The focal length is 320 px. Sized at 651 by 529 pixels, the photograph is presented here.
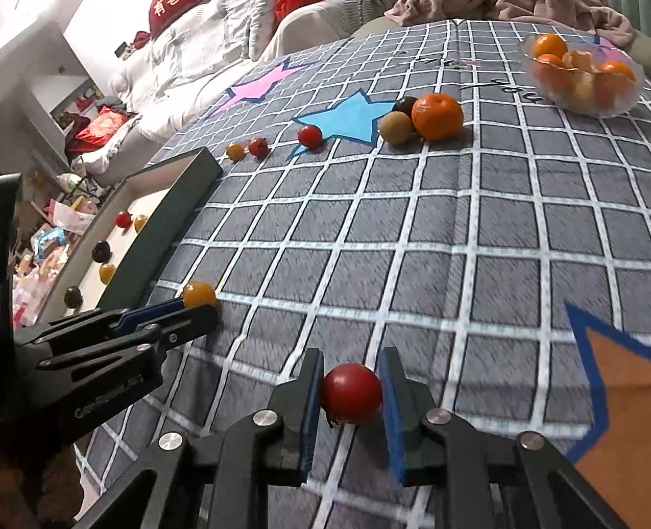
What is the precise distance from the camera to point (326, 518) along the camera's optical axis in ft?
0.327

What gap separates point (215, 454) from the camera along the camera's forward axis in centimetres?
6.4

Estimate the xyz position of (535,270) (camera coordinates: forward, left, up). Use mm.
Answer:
(129, -102, -2)

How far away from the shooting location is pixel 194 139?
45.3 cm

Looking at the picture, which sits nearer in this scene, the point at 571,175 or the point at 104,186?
the point at 571,175

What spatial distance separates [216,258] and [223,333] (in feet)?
0.224

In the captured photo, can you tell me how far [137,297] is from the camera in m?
0.242

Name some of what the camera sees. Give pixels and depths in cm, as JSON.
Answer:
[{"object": "red cherry tomato", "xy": [351, 392], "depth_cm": 9.8}]

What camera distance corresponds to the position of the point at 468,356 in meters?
0.120

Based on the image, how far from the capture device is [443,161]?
7.78 inches

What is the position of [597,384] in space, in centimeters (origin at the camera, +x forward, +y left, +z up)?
(8.6, -11.2, -4.9)

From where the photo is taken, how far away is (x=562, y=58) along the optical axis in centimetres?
16.6

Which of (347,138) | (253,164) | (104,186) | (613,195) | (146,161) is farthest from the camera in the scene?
(104,186)

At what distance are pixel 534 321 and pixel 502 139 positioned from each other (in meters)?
0.143

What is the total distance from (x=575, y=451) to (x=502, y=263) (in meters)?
0.097

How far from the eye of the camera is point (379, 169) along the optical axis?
21.6cm

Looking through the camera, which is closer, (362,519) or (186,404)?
(362,519)

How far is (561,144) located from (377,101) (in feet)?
0.612
